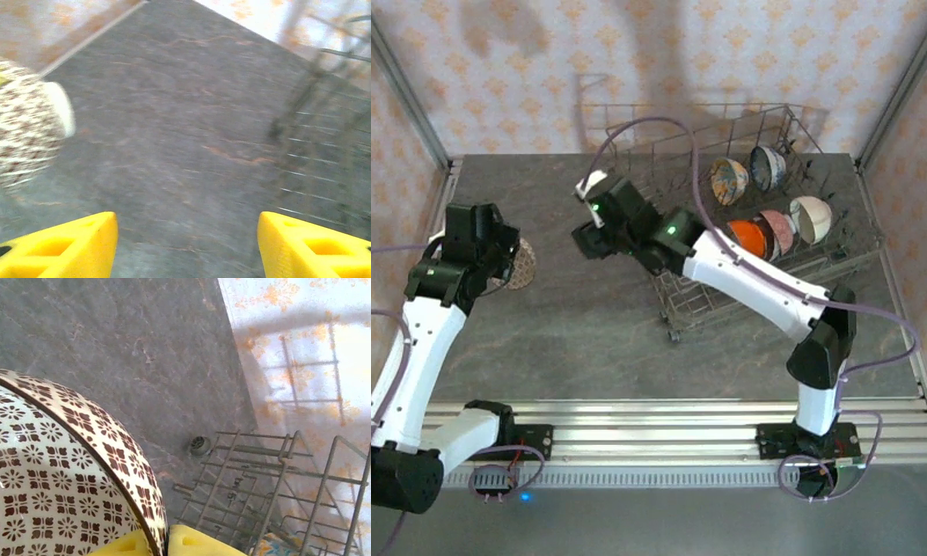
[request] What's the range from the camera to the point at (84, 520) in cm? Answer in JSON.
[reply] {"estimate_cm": 12.9}
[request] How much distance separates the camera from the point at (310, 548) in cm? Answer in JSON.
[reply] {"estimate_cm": 76.9}
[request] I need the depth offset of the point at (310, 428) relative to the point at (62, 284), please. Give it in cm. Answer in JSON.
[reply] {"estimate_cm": 27.5}
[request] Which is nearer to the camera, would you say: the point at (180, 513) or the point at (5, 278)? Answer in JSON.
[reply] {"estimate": "point at (5, 278)"}
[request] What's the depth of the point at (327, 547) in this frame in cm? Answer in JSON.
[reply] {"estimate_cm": 74.3}
